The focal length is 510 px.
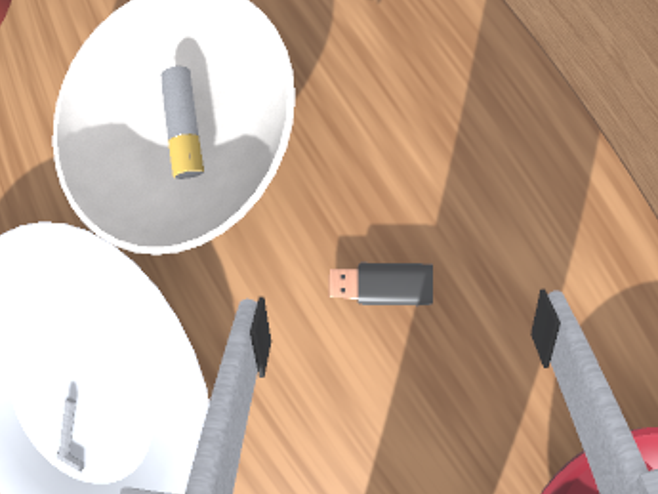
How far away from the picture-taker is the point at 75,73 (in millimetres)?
218

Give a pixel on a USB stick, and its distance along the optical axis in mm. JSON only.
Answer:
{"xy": [384, 283], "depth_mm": 206}

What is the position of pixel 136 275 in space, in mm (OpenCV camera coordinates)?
(-85, 14, 217)

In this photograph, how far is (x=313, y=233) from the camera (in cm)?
22.2

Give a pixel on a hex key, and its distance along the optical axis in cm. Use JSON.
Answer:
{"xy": [65, 437], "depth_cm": 23.7}

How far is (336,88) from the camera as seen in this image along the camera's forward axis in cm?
22.0

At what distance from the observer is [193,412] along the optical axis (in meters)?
0.215

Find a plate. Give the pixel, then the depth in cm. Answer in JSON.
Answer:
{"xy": [86, 349], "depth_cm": 23.9}

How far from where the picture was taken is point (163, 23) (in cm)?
22.1

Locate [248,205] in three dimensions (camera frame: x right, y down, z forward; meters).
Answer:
(-0.031, -0.016, 0.199)

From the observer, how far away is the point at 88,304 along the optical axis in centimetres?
23.8

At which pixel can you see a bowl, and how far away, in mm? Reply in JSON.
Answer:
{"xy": [128, 117], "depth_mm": 235}

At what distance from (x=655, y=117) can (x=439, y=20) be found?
3.009 ft

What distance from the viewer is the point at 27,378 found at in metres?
0.248

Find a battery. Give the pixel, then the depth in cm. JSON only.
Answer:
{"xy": [182, 123], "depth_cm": 21.5}

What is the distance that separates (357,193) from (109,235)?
0.110 meters

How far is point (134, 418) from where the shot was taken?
0.234 m
